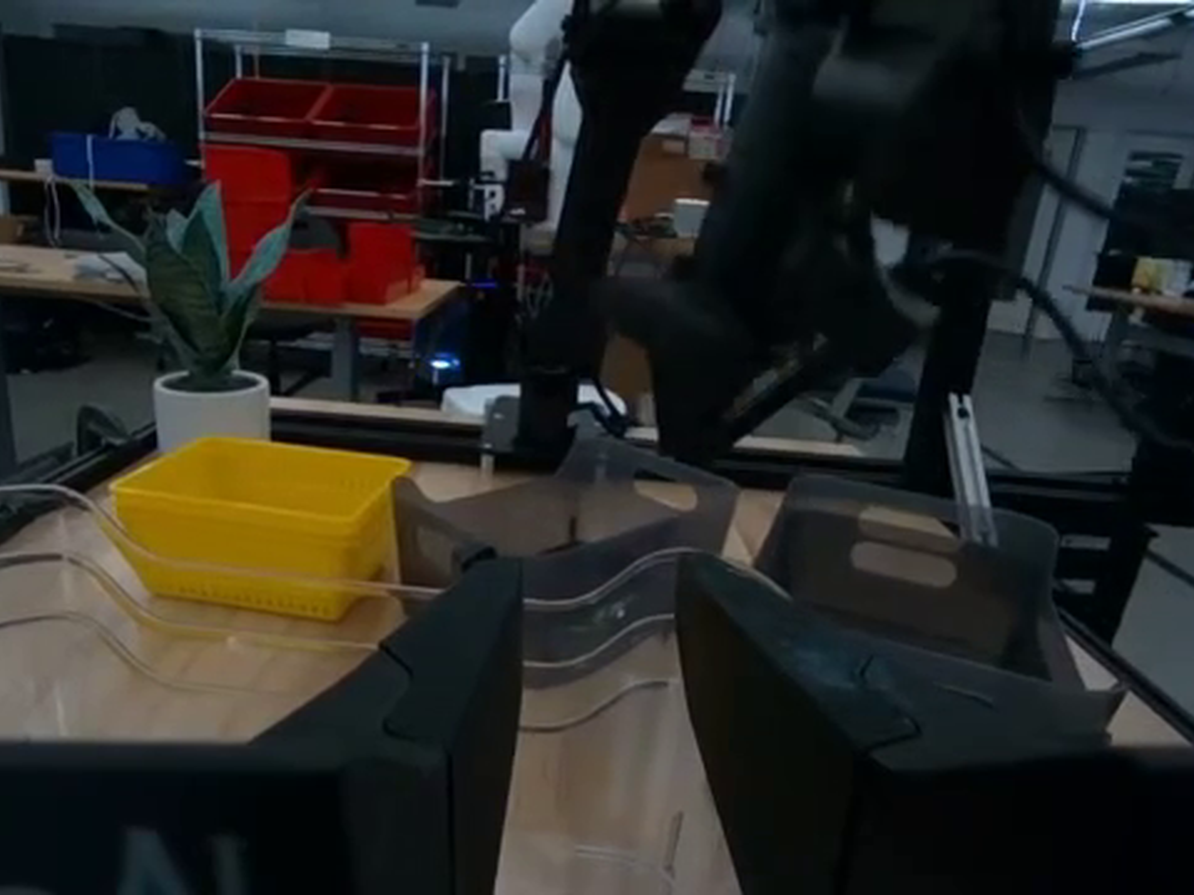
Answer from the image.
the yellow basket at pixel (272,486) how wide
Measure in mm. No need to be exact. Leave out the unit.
166

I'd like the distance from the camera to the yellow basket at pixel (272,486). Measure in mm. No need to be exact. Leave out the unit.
577

